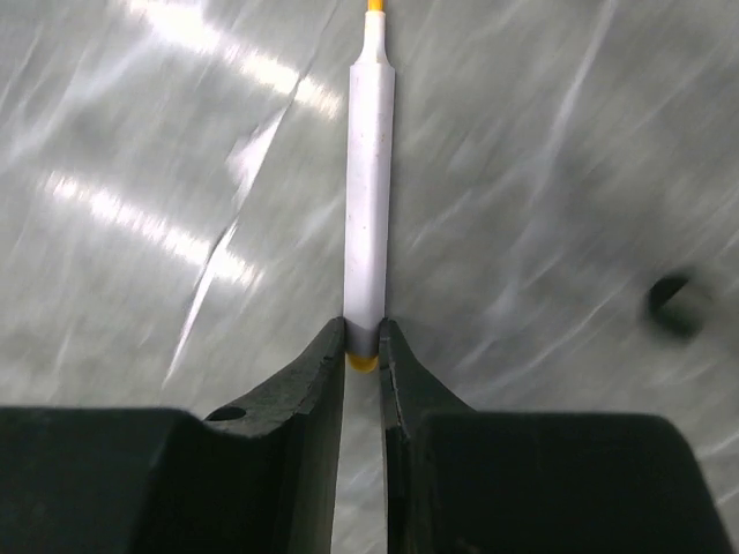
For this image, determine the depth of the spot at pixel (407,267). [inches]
Roughly 5.8 inches.
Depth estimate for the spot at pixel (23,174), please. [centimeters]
Roughly 13.7 centimeters.
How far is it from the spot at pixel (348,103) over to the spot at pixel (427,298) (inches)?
Roughly 2.6 inches.
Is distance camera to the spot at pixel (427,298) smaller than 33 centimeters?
Yes.
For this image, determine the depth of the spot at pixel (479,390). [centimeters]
Roughly 15.9 centimeters.
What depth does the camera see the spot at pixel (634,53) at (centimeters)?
Roughly 12.9 centimeters.
